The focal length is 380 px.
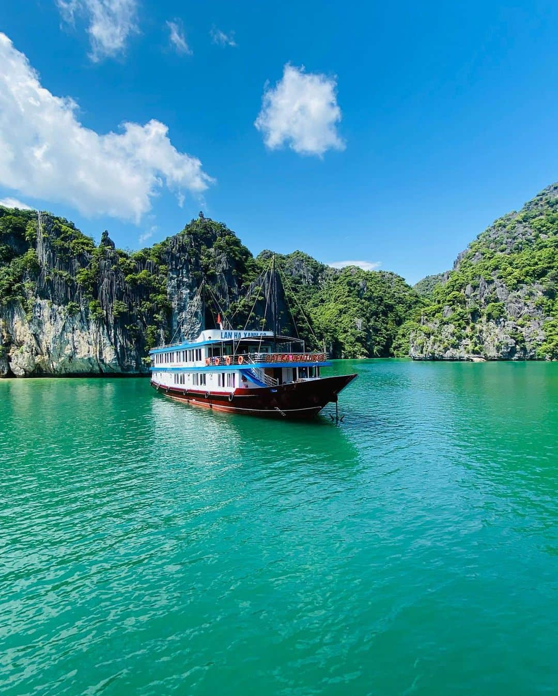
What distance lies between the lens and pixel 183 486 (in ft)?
48.6

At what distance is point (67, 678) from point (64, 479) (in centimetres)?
1072

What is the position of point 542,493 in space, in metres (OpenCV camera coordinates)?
(9.56, 5.27, 13.80)

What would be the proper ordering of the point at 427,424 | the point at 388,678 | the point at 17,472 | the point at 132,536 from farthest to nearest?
1. the point at 427,424
2. the point at 17,472
3. the point at 132,536
4. the point at 388,678

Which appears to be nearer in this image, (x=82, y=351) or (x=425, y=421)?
(x=425, y=421)

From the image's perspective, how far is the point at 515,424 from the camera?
25781 mm

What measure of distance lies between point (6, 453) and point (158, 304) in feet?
197

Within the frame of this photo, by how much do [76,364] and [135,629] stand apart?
7194 cm

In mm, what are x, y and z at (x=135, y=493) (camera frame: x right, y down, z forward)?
(-5294, 5371, 14062)

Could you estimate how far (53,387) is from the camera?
177 feet

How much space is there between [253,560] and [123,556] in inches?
133

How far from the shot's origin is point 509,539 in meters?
10.6

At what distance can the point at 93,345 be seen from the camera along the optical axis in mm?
69625

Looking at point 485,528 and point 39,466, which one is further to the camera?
point 39,466

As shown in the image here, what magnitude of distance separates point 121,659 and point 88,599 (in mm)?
2098

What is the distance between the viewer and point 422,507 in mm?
12617

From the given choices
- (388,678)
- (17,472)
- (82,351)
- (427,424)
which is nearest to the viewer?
(388,678)

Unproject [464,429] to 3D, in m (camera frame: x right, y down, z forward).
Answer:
(11.78, 5.21, 24.22)

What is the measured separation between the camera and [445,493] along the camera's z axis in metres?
13.8

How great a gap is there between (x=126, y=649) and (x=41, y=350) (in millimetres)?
74614

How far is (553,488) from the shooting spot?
1430 centimetres

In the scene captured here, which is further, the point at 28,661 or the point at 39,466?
the point at 39,466

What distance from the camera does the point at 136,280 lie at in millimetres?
75250
